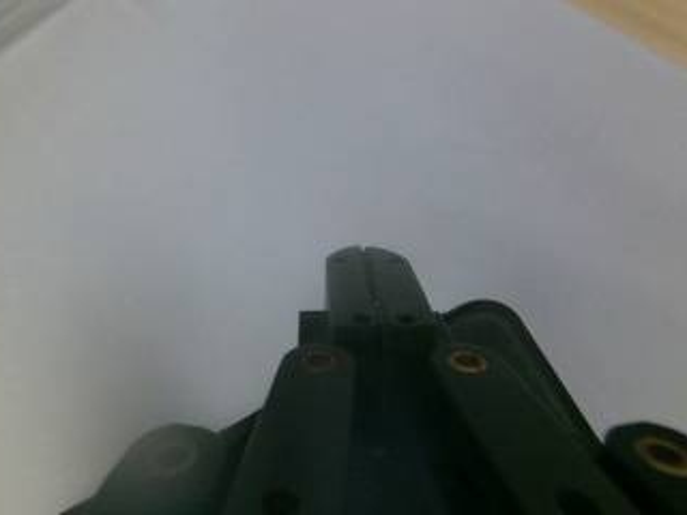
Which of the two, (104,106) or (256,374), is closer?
(256,374)

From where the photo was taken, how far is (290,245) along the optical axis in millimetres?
168

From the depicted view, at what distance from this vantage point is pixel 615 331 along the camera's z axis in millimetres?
149

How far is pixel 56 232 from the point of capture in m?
0.18

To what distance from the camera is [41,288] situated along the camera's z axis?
172mm

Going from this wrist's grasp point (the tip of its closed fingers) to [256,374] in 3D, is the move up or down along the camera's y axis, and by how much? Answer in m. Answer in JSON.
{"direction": "down", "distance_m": 0.033}

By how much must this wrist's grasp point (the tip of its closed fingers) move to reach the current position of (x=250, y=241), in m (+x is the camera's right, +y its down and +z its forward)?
(-0.038, -0.012, 0.058)

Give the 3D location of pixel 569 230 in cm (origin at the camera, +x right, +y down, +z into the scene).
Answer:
(7.6, -0.9, 16.0)

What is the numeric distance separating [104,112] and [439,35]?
0.469 ft

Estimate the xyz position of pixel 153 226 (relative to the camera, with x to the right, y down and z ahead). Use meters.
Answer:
(-0.073, -0.012, 0.176)

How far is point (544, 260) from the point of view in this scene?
0.16 m

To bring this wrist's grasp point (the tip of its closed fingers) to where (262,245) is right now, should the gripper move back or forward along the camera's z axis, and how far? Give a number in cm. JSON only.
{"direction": "forward", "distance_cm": 5.6}

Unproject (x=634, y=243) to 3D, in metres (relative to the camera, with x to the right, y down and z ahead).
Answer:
(0.095, -0.005, 0.157)

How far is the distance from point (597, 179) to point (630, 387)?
0.07 metres

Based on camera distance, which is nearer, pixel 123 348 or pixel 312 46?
pixel 123 348

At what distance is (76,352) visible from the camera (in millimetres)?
164

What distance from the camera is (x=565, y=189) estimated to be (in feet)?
0.54

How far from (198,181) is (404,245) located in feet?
0.27

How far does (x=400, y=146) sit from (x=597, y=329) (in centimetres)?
9.1

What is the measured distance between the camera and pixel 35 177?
188mm

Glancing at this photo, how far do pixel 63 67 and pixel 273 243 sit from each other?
0.438 feet

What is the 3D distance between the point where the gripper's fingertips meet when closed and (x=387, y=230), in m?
0.06

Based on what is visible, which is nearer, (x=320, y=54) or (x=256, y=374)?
(x=256, y=374)

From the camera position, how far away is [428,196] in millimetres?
169

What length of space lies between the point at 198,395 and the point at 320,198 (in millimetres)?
82
